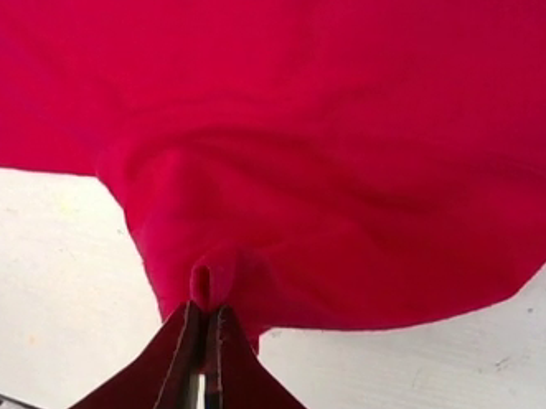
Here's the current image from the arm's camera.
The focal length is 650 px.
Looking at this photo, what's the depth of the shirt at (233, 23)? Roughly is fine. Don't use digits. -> Nine inches.
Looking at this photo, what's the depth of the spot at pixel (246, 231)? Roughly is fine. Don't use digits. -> Ten inches.
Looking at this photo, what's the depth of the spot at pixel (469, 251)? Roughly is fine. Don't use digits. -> Nine inches.
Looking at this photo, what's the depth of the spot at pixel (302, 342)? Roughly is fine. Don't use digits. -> Eleven inches.
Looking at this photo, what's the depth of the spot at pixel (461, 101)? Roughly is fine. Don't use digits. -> Eight inches.
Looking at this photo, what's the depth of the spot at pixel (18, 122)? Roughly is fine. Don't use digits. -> Twelve inches.
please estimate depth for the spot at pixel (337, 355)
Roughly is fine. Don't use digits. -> Eleven inches.
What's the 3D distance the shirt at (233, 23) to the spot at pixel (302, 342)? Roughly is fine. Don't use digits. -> Five inches.
